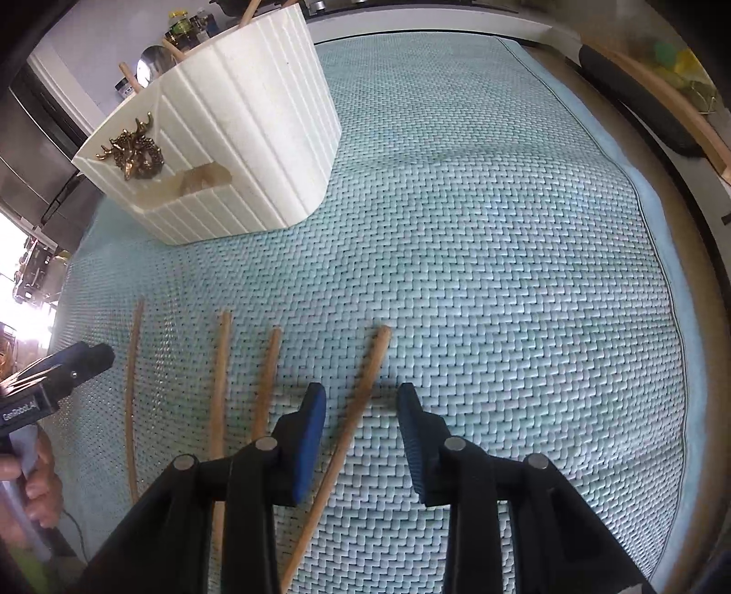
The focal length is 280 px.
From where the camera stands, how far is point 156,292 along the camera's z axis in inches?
7.31

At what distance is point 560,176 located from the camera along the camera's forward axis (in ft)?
0.471

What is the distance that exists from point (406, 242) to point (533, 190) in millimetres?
99

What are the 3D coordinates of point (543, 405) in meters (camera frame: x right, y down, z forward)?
(0.088, 0.043, 0.109)

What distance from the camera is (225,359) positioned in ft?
0.482

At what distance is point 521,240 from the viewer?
139mm

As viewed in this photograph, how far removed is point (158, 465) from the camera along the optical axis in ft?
0.439

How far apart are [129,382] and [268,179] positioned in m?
0.186

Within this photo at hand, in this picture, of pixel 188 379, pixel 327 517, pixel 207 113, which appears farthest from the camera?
pixel 188 379

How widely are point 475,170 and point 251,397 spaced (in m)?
0.197

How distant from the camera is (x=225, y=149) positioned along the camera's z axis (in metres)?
0.106

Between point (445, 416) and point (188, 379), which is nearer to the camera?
point (445, 416)

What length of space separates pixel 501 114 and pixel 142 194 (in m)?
0.293

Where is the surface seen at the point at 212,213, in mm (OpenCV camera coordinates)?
(-96, -66, 154)

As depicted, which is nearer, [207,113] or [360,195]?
[207,113]

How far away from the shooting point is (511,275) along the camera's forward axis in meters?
0.134

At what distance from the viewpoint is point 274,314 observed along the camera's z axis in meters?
0.153

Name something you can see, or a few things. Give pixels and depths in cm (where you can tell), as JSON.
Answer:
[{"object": "wooden board", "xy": [662, 100]}, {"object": "holder", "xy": [251, 137], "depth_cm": 10.4}]
